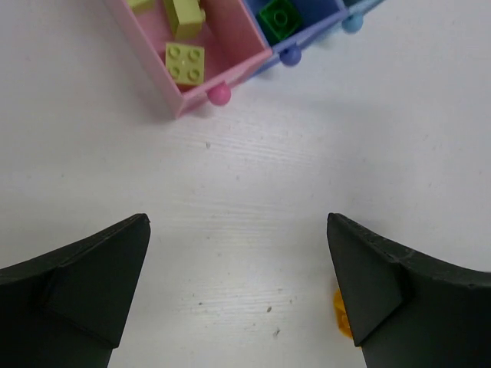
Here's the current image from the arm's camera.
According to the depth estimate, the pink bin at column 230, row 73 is 20.3 cm from the camera.
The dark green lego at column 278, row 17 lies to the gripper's right.
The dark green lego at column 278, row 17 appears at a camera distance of 26.9 cm.
